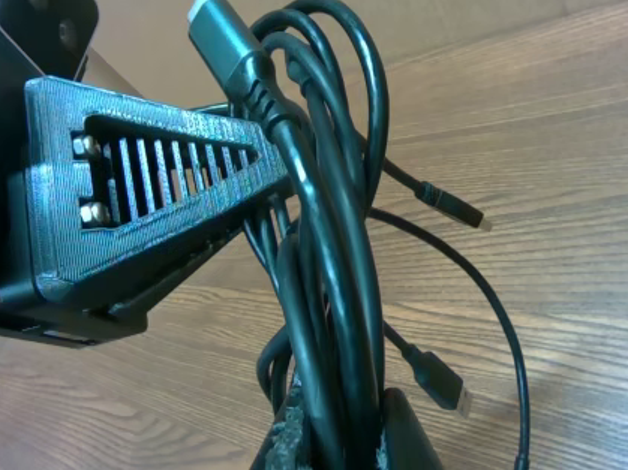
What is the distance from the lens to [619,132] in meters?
0.408

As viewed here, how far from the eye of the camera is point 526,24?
0.561 m

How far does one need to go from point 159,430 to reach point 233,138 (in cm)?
48.2

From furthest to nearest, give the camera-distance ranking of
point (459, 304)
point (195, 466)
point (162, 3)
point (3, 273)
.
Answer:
1. point (162, 3)
2. point (195, 466)
3. point (459, 304)
4. point (3, 273)

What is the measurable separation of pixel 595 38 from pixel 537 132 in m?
0.134

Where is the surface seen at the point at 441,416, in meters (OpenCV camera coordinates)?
(0.099, 0.141, 0.368)

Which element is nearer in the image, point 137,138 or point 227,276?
point 137,138

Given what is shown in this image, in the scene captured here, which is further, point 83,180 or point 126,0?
point 126,0

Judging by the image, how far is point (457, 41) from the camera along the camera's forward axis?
2.038ft

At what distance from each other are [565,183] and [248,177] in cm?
36.0

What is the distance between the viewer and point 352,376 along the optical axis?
0.083 m

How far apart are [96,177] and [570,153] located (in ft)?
1.365

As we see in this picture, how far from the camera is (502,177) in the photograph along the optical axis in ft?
1.503

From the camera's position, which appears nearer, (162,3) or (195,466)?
(195,466)

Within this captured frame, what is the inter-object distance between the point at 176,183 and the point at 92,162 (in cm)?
2.3

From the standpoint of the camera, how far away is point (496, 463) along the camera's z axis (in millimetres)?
327

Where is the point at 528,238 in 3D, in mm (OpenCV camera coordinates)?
(187, 3, 406)

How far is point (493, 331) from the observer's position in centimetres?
37.9

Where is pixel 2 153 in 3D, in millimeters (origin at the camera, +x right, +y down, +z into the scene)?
(-82, -22, 138)

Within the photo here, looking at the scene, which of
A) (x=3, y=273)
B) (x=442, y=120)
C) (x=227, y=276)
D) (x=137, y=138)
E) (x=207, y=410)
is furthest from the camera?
(x=227, y=276)

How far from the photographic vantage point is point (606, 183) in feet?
1.279

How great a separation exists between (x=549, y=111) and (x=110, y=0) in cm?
71.7

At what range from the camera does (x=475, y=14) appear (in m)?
0.580
